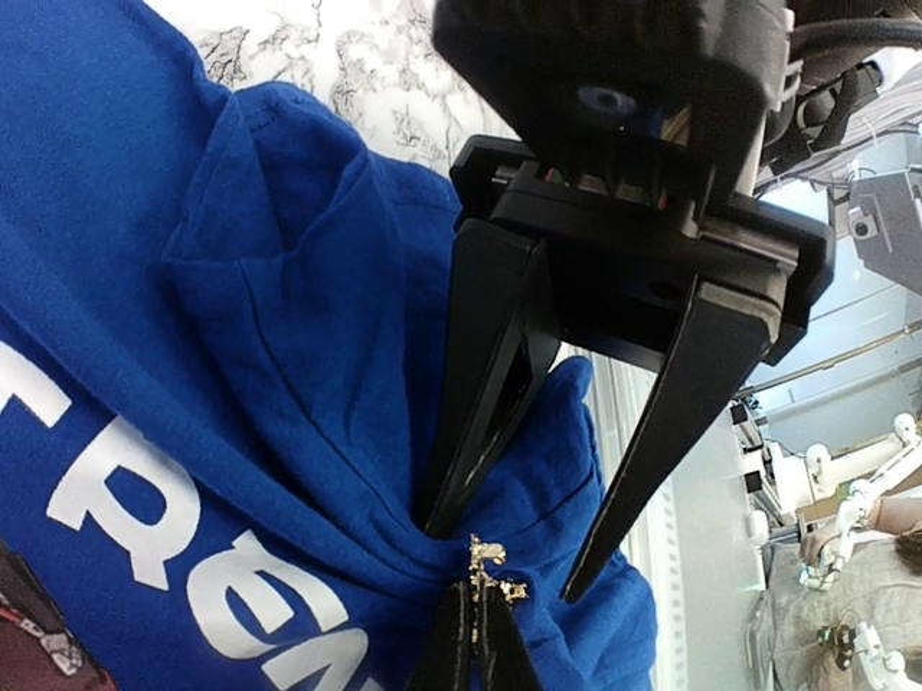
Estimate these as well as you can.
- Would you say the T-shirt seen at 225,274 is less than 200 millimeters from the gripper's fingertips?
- yes
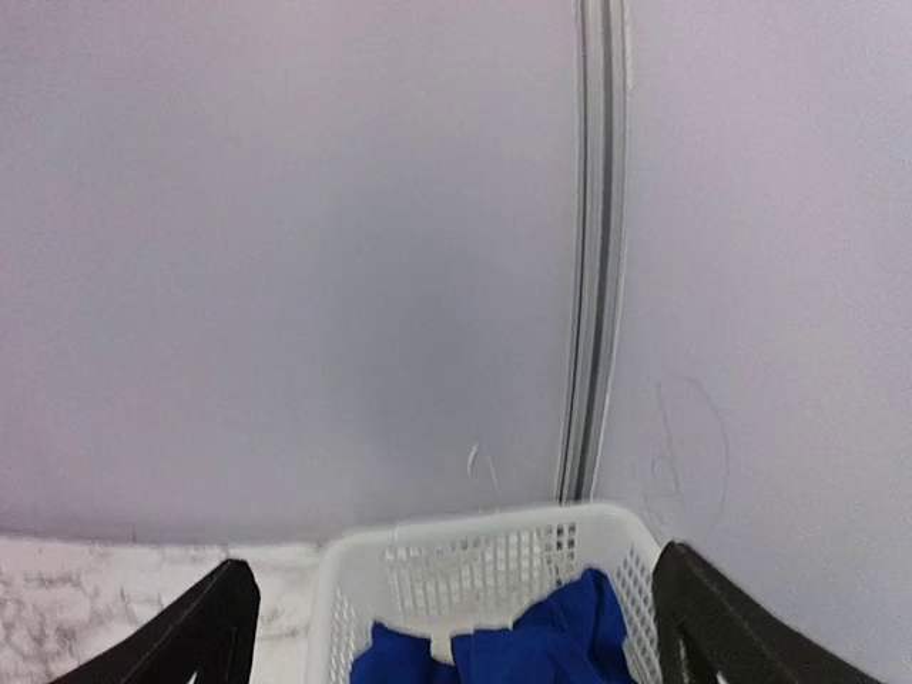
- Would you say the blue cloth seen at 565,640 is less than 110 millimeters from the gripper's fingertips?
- no
